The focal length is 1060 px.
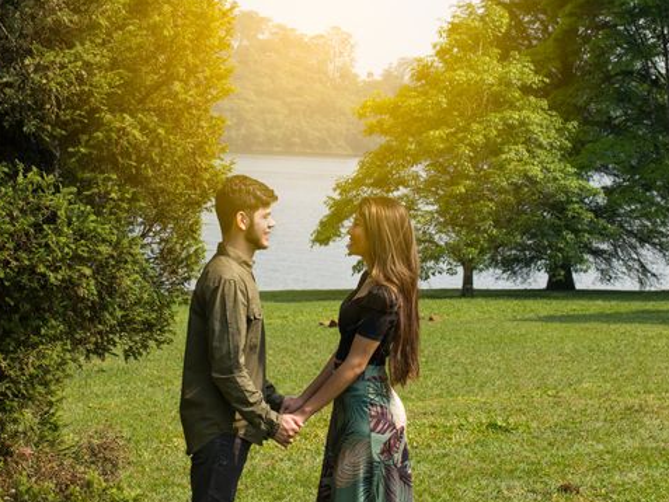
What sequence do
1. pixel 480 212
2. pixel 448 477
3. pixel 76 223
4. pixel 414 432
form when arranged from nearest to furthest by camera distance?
pixel 76 223
pixel 448 477
pixel 414 432
pixel 480 212

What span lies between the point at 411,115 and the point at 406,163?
1.68 meters

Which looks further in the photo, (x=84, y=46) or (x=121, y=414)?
(x=121, y=414)

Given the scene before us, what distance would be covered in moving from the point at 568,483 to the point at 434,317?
18596 millimetres

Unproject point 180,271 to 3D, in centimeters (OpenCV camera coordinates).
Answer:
(-121, 16, 831)

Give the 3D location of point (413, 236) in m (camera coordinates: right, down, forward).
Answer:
(0.41, -0.08, 5.59)

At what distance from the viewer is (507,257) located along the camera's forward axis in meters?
37.9

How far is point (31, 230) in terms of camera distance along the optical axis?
6273 millimetres

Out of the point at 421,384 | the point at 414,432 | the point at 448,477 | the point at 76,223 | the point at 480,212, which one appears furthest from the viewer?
the point at 480,212

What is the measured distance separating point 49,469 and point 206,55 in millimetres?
3319

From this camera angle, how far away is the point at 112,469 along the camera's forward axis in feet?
31.7

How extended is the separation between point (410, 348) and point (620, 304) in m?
27.4

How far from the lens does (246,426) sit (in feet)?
17.6

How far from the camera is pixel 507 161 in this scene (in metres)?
35.7

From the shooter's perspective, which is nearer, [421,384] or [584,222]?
[421,384]

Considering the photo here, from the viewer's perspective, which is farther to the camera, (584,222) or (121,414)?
(584,222)

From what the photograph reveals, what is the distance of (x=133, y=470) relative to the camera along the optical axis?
10.7 m

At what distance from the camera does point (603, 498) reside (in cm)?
925

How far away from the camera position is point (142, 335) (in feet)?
26.1

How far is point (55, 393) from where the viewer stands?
806cm

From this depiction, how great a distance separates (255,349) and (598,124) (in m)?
36.8

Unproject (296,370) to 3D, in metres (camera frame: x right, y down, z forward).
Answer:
(-0.68, 2.15, 19.09)

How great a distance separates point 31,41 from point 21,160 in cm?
84
